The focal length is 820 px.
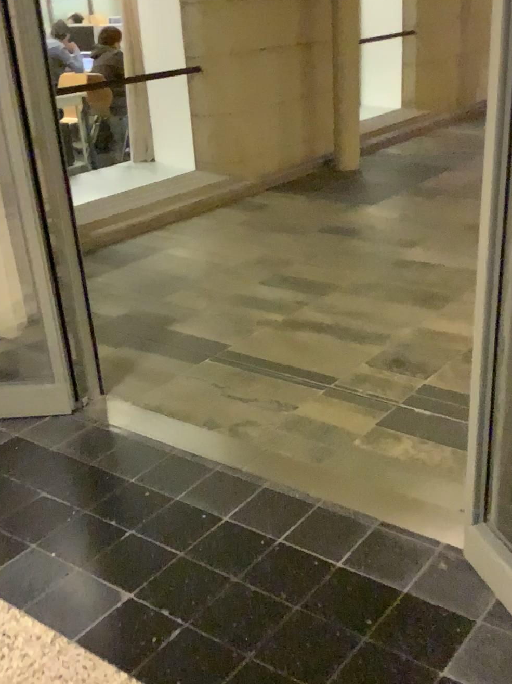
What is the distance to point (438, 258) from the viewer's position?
4.57 metres

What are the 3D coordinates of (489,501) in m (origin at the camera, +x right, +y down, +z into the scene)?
(0.65, 0.44, 2.28)

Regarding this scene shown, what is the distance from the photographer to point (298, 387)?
10.7 feet

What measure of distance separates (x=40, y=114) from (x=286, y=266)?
207 cm

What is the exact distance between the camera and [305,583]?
7.15 feet

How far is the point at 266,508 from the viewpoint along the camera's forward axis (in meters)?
2.51

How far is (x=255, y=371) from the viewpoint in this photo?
11.2ft

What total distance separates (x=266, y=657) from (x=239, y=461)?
900mm

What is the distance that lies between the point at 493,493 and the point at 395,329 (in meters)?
1.53

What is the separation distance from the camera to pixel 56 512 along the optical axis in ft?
8.42

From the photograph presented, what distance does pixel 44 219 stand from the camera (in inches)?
117

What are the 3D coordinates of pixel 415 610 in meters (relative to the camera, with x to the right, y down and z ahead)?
(0.40, 0.67, 2.04)

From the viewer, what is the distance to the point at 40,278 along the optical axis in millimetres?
3038

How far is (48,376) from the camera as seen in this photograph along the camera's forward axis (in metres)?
3.14

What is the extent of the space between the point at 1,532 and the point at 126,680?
0.78 meters

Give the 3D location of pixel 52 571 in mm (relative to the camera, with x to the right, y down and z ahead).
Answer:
(-571, 643, 2298)

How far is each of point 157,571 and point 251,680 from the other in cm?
50
